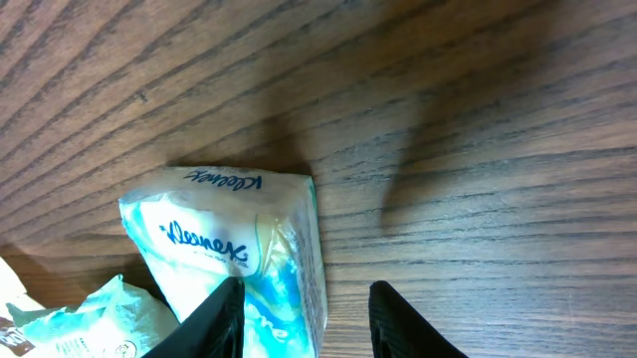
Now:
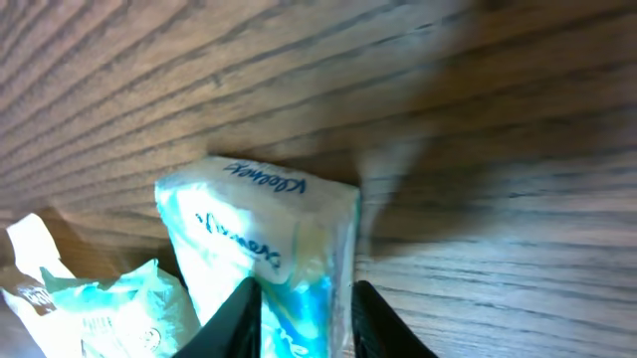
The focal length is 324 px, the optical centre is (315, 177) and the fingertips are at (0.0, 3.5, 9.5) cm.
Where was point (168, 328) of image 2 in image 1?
[142, 338]
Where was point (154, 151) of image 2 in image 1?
[100, 171]
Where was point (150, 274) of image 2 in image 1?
[116, 290]
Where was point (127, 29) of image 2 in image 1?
[49, 60]
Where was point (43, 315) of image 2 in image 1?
[21, 355]
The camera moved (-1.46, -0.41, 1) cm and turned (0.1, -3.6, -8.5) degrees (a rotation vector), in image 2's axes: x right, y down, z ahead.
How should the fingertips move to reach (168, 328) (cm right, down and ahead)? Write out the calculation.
Same point in image 1: (142, 338)
Lens distortion: small
With the camera's turn undone = (142, 338) rotated by (-0.1, 3.6, 8.5) degrees = (146, 308)
Parallax in x = 146 − 168 = -22 px
Pixels from centre = 146 − 315 = -169 px
Depth = (focal length × move right − pixels from centre × move ahead) / parallax = (324 × (-1.46) − (-169) × 1) / (-22) = (-473.04 − (-169)) / (-22) = -304.04 / (-22) = 13.8 cm
Right of the camera = (x − centre x) × depth / focal length = (168 − 315) × 13.8 / 324 = -6.3 cm
Down from the camera = (y − centre y) × depth / focal length = (328 − 177) × 13.8 / 324 = 6.4 cm
From the fingertips = (right, down, depth) − fingertips = (-6.3, 6.4, 13.8) − (0.0, 3.5, 9.5) = (-6.3, 2.9, 4.3) cm
Would the fingertips close on that exact spot? no
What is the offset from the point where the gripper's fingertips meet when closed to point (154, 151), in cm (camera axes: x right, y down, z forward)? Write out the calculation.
Same point in image 1: (100, 171)
Lens distortion: small
With the camera's turn undone = (100, 171) rotated by (-0.1, 3.6, 8.5) degrees = (131, 143)
Parallax in x = 131 − 154 = -23 px
Pixels from centre = 131 − 315 = -184 px
Depth = (focal length × move right − pixels from centre × move ahead) / parallax = (324 × (-1.46) − (-184) × 1) / (-23) = (-473.04 − (-184)) / (-23) = -289.04 / (-23) = 12.6 cm
Right of the camera = (x − centre x) × depth / focal length = (154 − 315) × 12.6 / 324 = -6.3 cm
Down from the camera = (y − centre y) × depth / focal length = (151 − 177) × 12.6 / 324 = -1.0 cm
From the fingertips = (right, down, depth) − fingertips = (-6.3, -1.0, 12.6) − (0.0, 3.5, 9.5) = (-6.3, -4.5, 3.1) cm
Would the fingertips close on that exact spot? no
